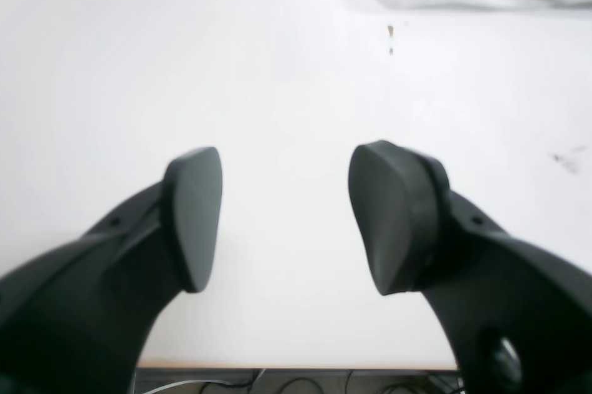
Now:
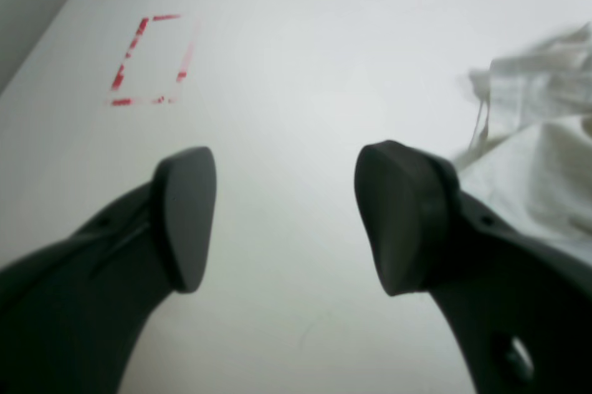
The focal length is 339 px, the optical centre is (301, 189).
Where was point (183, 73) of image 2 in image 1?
out of view
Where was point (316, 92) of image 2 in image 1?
out of view
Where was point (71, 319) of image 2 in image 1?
on the gripper
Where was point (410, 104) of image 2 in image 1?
out of view
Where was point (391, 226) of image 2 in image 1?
on the gripper
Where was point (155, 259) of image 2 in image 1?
on the gripper
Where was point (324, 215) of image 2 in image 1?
[283, 7]
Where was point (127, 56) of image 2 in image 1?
out of view
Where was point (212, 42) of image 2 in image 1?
out of view
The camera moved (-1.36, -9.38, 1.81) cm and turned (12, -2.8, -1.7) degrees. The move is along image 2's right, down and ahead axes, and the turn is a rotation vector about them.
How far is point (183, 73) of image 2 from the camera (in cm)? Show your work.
In image 1: out of view, so can't triangulate
Estimated depth ≈ 36.2 cm
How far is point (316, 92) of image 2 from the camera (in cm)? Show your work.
In image 1: out of view, so can't triangulate
Estimated depth ≈ 30.6 cm
